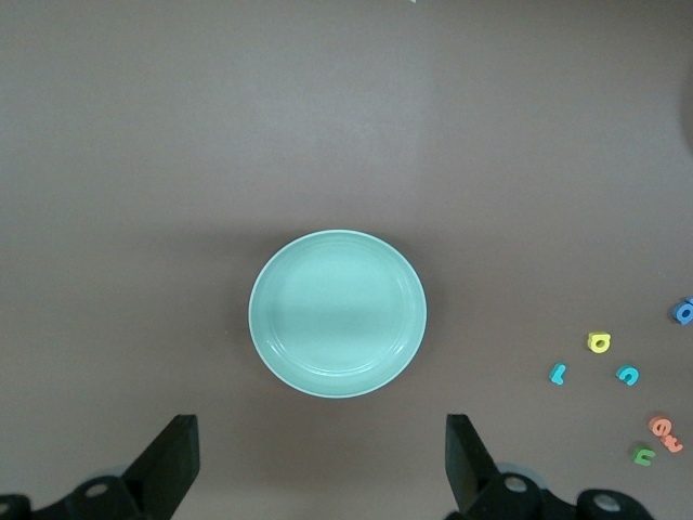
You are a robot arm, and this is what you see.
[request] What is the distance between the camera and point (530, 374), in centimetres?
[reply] 52.8 cm.
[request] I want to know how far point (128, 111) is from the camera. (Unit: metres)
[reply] 0.431 m.
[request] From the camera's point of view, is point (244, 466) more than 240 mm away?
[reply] Yes.
